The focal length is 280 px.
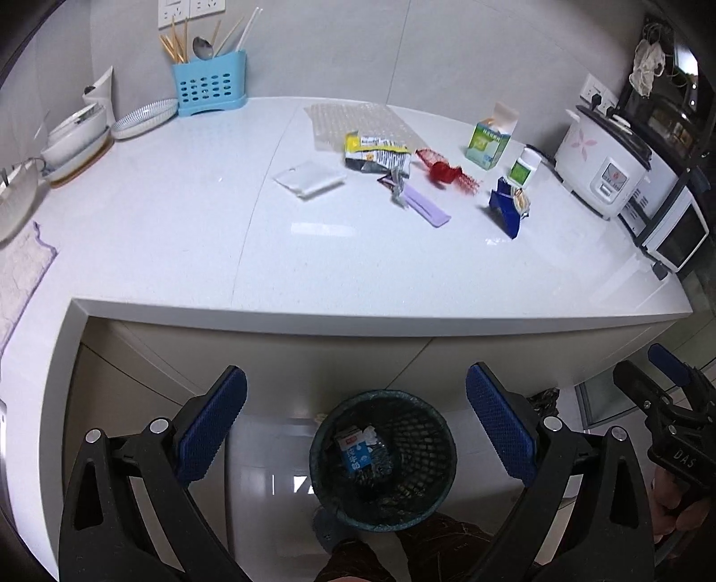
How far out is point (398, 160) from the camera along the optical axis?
0.328 metres

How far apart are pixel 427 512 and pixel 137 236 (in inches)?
23.86

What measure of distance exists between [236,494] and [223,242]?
942mm

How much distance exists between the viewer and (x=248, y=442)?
83.4cm

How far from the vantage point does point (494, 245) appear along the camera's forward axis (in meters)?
0.292

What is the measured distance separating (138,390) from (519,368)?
0.699m

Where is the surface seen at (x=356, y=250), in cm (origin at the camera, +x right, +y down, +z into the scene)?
(0.2, -4.0, 25.3)

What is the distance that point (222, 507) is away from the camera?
2.025 ft

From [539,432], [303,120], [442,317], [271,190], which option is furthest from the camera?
[303,120]

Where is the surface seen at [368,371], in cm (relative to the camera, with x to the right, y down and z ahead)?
(2.1, 11.4, 39.7)

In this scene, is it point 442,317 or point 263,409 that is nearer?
point 442,317

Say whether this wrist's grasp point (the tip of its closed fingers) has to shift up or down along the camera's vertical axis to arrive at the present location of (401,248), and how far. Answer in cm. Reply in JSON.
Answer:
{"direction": "up", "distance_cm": 8.0}

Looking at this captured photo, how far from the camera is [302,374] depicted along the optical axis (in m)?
0.390

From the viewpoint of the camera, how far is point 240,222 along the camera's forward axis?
255mm

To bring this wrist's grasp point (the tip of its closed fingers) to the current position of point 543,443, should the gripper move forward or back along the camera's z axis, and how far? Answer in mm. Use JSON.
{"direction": "back", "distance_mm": 73}

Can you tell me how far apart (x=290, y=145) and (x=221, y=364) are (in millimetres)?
330

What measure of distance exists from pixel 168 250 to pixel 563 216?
1.968 feet

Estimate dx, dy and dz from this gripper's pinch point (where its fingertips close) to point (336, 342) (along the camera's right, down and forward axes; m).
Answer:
(-0.020, 0.017, 0.165)

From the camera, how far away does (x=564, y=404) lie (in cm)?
104.4

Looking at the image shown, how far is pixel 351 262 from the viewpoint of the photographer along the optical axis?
0.245 m

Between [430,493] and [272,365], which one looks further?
[430,493]

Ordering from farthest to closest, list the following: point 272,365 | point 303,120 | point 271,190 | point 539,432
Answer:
point 303,120
point 272,365
point 271,190
point 539,432

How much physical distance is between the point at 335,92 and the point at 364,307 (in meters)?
0.545

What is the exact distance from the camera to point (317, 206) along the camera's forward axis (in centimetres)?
28.2

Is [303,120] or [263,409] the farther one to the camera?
[263,409]

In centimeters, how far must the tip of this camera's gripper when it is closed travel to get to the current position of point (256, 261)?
14.7

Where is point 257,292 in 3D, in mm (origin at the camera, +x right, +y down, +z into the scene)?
(-79, -2, 215)
